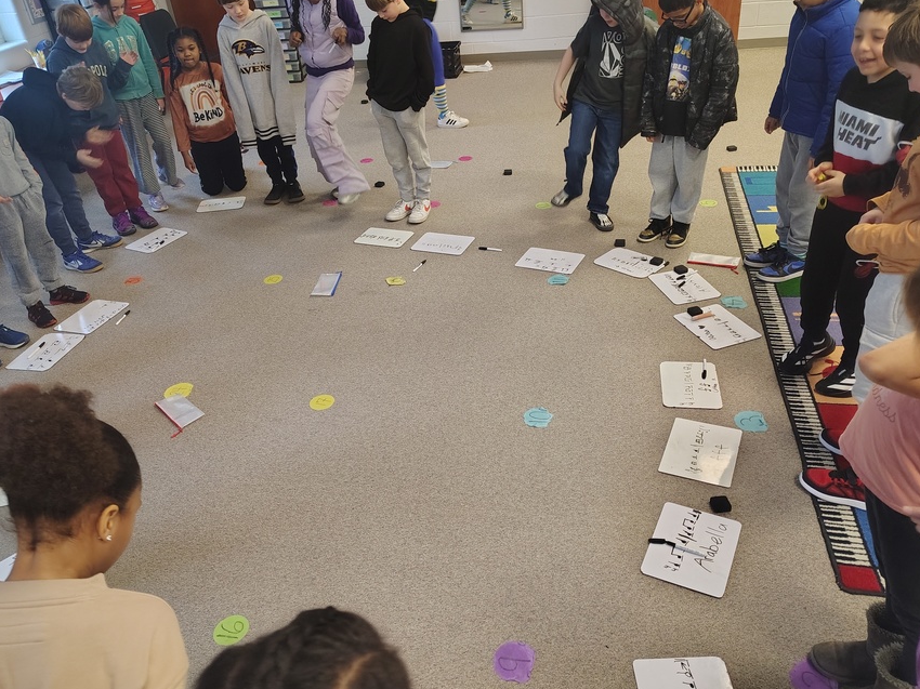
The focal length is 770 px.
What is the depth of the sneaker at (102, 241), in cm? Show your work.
Opposite edges: (77, 244), (122, 238)
Actual size across the line of sight ≈ 27.2 cm
Apparent size = √((122 - 77)² + (244 - 238)²) = 45 px
Depth = focal length · actual size / apparent size = 770 · 27.2 / 45 = 465.4 cm
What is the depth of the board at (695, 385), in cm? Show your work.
Opposite edges: (660, 385), (719, 385)
Actual size across the line of sight ≈ 23.2 cm
Apparent size = 719 - 660 = 59 px
Depth = focal length · actual size / apparent size = 770 · 23.2 / 59 = 302.8 cm
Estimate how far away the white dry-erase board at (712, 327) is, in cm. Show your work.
Opposite edges: (674, 316), (762, 336)
Actual size across the line of sight ≈ 38.8 cm
Apparent size = √((762 - 674)² + (336 - 316)²) = 90 px
Depth = focal length · actual size / apparent size = 770 · 38.8 / 90 = 332.0 cm
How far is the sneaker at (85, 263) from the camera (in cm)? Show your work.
Opposite edges: (62, 258), (103, 266)
Actual size across the line of sight ≈ 23.5 cm
Apparent size = √((103 - 62)² + (266 - 258)²) = 42 px
Depth = focal length · actual size / apparent size = 770 · 23.5 / 42 = 430.8 cm
